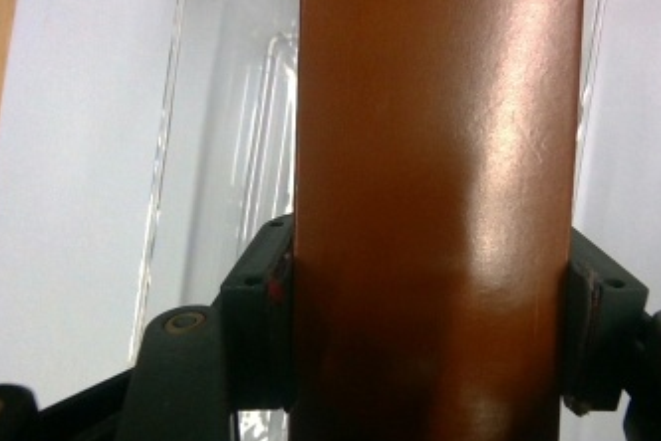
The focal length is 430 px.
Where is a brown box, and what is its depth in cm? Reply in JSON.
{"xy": [439, 233], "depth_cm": 7.8}
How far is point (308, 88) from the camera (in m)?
0.086
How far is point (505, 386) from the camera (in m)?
0.079
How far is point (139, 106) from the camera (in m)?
0.261
